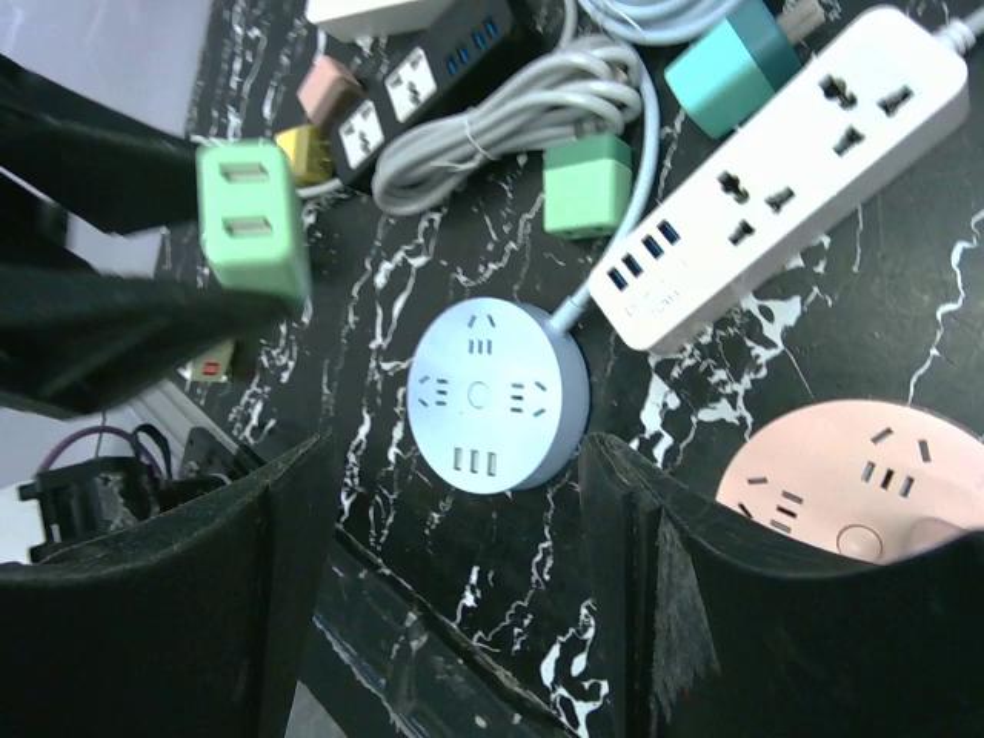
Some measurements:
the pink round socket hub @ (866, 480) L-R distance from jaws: Right 15 cm
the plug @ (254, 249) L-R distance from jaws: Left 6 cm
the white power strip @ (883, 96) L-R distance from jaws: Right 15 cm
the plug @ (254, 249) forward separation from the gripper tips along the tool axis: 6 cm
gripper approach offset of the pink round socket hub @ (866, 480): 3 cm
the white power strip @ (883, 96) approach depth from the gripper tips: 14 cm
